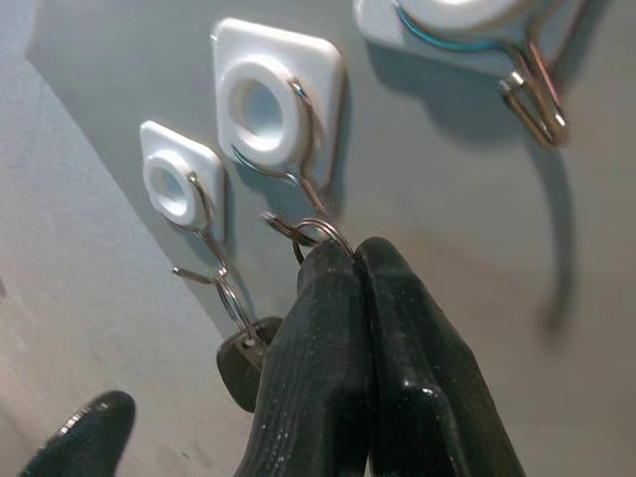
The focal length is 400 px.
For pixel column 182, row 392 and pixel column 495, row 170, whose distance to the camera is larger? pixel column 182, row 392
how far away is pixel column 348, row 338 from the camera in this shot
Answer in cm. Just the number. 6.3
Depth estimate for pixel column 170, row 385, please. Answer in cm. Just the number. 30.9
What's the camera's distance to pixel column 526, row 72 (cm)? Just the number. 7.4
